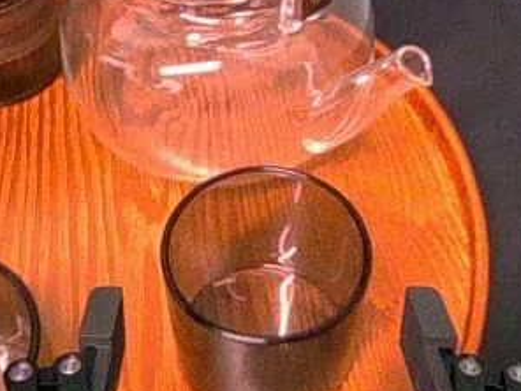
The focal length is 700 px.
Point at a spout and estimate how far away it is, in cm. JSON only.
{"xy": [347, 108], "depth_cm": 27.0}
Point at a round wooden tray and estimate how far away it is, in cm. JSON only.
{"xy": [27, 194], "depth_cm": 31.0}
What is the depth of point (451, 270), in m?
0.275
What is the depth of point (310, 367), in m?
0.208
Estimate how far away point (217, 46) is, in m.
0.267
